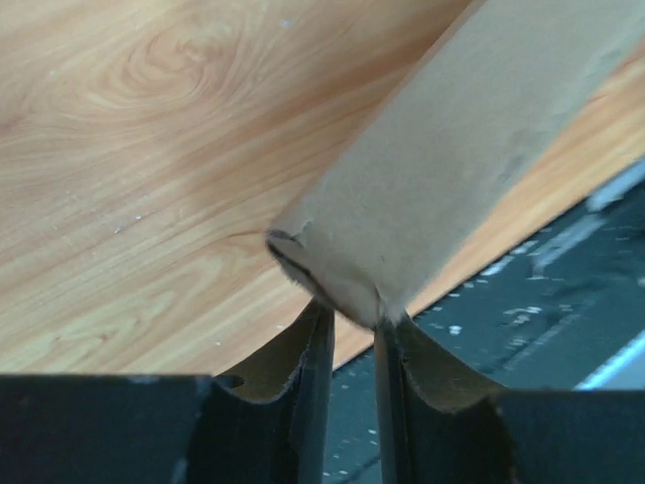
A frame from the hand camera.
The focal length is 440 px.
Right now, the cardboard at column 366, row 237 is 40 mm from the gripper tips.
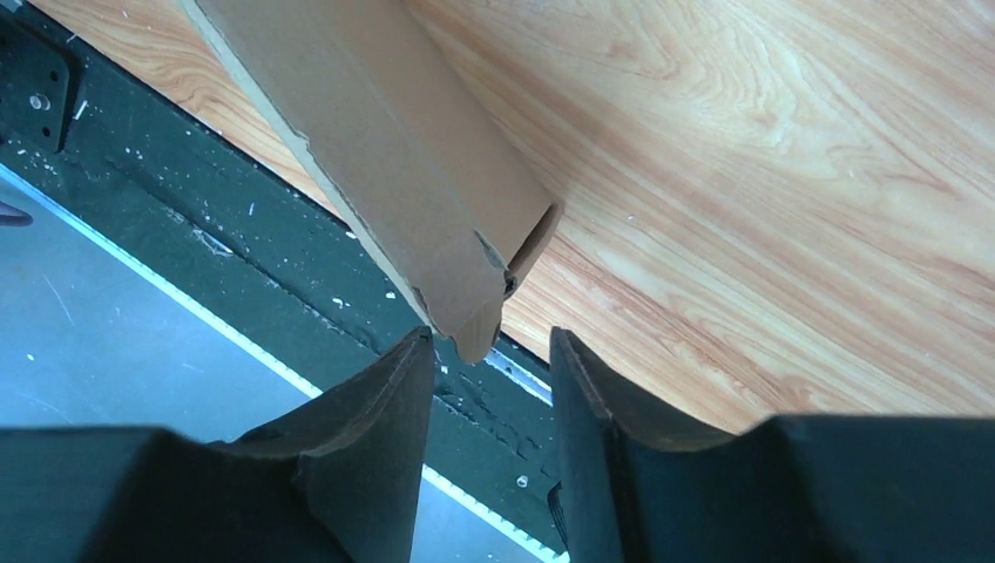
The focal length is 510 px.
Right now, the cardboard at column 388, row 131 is 68 mm from the gripper tips.
